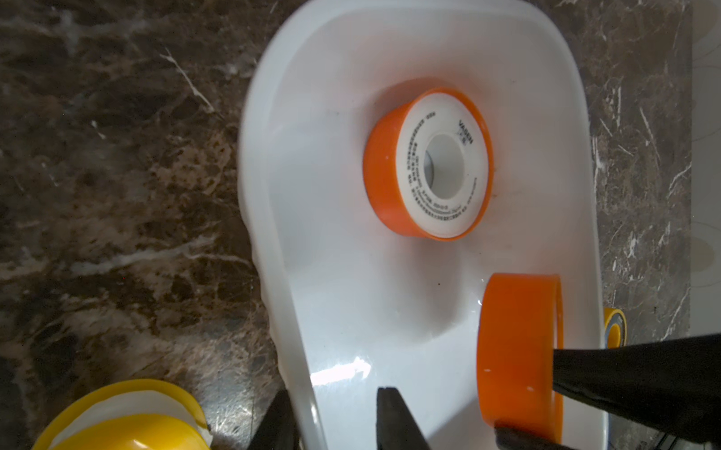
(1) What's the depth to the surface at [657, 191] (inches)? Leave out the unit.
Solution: 15.8
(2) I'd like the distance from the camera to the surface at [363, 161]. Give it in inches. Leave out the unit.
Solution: 6.0
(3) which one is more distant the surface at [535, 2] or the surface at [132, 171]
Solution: surface at [535, 2]
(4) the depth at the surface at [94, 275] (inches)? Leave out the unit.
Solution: 3.9
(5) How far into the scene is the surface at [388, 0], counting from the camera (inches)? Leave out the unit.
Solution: 3.6
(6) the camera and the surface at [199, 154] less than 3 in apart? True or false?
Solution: False
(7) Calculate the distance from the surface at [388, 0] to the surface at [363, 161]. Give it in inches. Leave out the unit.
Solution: 2.8
